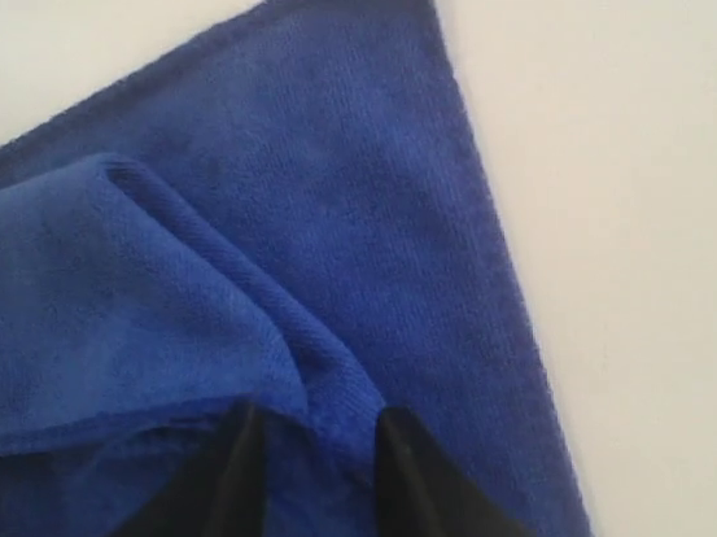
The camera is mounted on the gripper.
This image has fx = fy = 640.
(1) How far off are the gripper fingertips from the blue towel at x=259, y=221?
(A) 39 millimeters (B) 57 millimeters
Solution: B
